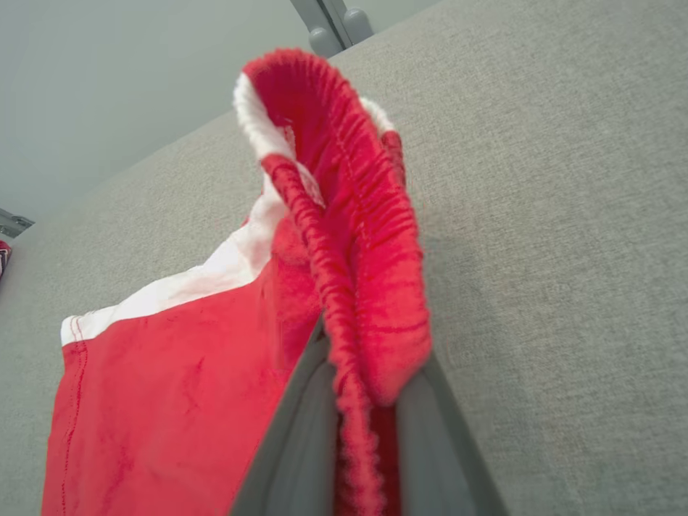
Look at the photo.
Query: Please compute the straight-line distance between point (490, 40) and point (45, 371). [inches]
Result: Somewhere around 17 in.
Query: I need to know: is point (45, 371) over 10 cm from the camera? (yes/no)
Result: yes
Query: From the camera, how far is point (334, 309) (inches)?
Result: It's roughly 3 in from the lens.
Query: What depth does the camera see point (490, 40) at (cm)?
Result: Depth: 24 cm.
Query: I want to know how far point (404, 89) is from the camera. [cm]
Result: The depth is 25 cm.
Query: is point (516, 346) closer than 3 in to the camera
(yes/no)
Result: no
